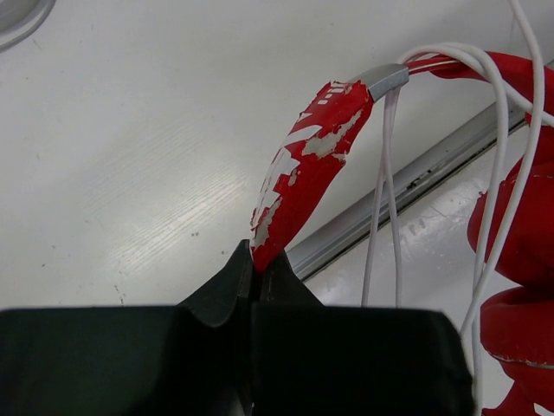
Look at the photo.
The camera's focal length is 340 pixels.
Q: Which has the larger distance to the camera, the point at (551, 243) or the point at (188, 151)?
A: point at (188, 151)
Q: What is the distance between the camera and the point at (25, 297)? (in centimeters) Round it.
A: 41
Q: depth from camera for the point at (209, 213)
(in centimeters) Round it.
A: 42
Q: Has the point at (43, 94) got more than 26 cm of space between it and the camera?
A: yep
